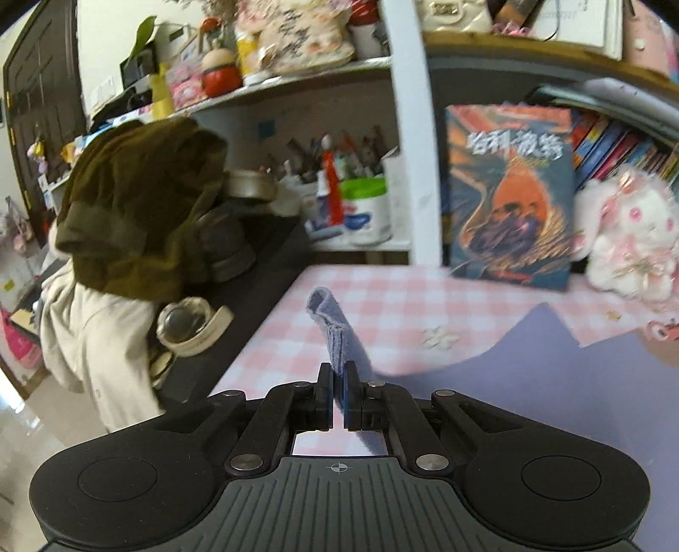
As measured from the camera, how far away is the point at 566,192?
11.75 inches

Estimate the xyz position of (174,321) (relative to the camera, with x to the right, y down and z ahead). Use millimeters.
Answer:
(-194, 33, 335)

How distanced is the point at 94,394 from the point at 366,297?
1.300ft

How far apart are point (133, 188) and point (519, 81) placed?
1.995 feet

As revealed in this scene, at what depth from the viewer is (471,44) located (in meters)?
0.285

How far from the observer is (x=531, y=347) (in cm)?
27.5

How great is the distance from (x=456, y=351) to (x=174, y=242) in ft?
1.131

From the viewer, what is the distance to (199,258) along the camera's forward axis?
1.194ft

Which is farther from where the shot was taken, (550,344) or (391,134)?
(391,134)

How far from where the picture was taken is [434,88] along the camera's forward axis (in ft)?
1.734

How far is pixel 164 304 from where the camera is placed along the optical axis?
0.346m

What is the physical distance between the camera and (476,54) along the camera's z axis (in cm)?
33.5

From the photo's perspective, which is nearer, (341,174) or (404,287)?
(404,287)

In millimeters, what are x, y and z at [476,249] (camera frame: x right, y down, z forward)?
(176, -58, 382)

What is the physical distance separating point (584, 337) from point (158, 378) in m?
0.472

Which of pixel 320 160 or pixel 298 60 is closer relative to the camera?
pixel 298 60

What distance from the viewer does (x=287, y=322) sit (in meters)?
0.383

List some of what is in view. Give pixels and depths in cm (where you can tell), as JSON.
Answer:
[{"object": "book", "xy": [509, 195], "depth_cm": 33.9}, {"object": "sleeve", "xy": [335, 326]}]
